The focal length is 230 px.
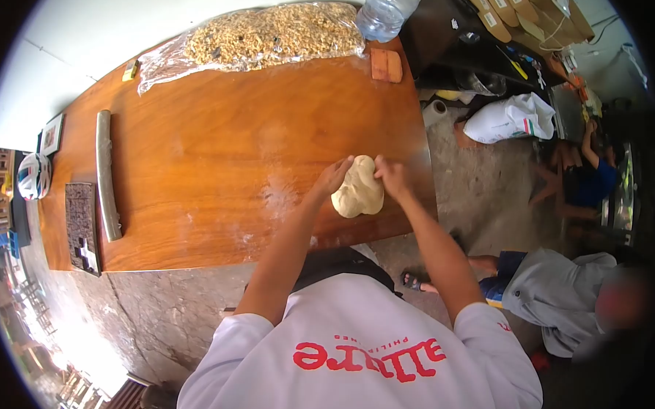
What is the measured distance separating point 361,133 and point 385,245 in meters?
1.036

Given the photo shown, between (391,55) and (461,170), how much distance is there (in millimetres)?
1268

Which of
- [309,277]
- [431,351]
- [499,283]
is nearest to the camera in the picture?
[431,351]

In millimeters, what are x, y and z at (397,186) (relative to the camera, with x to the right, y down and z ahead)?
(165, -42, 515)

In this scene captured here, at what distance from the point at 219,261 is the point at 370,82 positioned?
768 mm

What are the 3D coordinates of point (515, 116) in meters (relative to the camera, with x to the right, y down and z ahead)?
(1.199, -0.558, 0.981)

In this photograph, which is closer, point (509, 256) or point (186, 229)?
point (186, 229)

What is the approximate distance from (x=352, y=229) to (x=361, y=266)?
0.189 meters

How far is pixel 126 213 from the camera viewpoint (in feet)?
1.959

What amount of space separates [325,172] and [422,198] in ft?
1.196

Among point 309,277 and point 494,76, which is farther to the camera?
point 494,76

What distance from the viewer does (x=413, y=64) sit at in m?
0.895

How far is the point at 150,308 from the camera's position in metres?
1.323

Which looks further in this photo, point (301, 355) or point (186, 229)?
point (186, 229)

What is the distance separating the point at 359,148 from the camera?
2.208ft

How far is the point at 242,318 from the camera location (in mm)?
261

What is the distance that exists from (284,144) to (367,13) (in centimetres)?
53.7

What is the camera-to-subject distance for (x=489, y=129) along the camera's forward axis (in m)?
1.251

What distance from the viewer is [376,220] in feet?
2.324

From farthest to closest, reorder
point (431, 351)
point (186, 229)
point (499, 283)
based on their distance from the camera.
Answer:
1. point (499, 283)
2. point (186, 229)
3. point (431, 351)

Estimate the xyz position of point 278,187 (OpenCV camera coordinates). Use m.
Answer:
(-0.144, -0.051, 0.659)

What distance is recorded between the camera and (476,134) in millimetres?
1441

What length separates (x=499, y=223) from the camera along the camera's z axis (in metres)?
1.609
